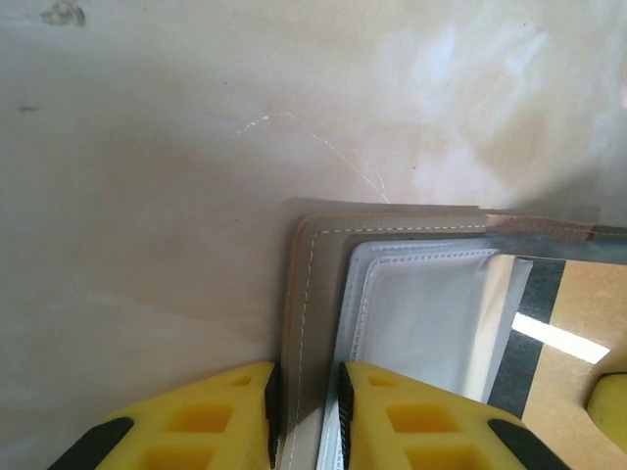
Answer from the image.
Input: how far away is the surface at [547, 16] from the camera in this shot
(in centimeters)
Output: Approximately 9.4 cm.
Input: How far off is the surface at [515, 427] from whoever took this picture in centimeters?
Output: Approximately 6.1 cm.
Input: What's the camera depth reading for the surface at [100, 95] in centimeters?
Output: Approximately 5.8 cm.
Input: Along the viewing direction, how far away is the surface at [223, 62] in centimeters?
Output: Approximately 6.5 cm.
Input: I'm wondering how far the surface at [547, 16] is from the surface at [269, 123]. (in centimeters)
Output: Approximately 7.7 cm.
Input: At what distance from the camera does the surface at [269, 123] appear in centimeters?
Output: Approximately 7.2 cm.
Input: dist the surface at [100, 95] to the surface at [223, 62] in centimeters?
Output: Approximately 2.0 cm.
